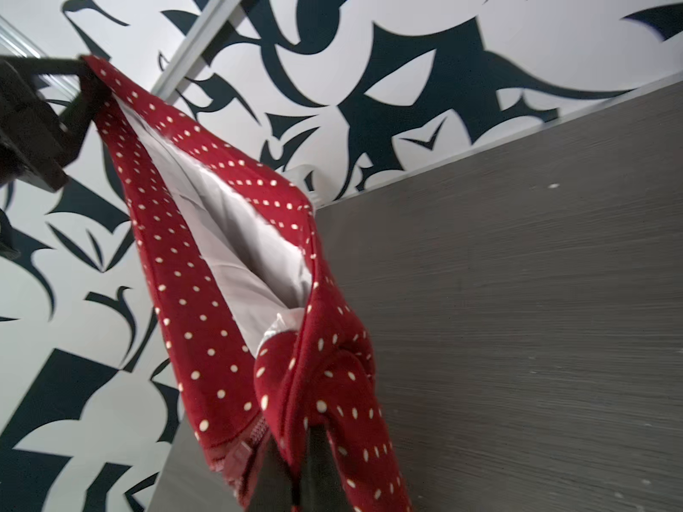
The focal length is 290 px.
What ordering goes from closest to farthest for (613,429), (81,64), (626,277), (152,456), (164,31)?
(81,64), (613,429), (626,277), (164,31), (152,456)

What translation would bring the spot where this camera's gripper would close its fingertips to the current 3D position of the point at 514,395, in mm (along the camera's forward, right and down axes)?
(240, 194, 87)

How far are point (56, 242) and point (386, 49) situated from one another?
723 mm

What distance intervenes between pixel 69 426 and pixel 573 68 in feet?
3.393

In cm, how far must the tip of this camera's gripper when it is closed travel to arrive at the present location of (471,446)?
31.2

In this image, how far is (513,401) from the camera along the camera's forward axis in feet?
1.084

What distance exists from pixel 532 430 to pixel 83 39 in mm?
897

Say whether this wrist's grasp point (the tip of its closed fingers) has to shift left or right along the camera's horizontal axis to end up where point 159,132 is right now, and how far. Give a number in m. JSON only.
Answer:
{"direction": "left", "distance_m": 0.119}

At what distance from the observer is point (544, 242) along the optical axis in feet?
1.302

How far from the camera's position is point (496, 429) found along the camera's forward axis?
0.325 m

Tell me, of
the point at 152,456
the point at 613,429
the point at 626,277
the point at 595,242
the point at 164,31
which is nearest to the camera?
the point at 613,429

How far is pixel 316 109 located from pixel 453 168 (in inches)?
10.79

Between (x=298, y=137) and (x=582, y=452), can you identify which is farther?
(x=298, y=137)

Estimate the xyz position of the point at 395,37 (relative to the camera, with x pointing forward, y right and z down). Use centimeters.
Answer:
(44.8, 7.6, -30.6)

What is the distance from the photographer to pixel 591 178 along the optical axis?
1.336ft

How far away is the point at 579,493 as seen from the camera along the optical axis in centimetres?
27.6

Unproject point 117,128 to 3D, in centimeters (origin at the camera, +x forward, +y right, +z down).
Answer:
(20.5, -17.8, -9.6)

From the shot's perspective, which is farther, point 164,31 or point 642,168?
point 164,31

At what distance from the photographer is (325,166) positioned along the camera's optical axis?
0.663 m

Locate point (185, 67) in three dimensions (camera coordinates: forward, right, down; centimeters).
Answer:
(48.8, -28.5, -32.2)

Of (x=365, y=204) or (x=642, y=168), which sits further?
(x=365, y=204)

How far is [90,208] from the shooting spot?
1.911 feet

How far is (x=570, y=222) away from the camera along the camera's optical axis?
394 mm

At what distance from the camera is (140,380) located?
2.031 feet

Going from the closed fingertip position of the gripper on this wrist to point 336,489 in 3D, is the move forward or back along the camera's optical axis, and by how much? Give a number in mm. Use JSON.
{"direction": "back", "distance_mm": 31}

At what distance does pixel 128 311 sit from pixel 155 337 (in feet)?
0.290

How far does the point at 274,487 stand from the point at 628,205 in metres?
0.464
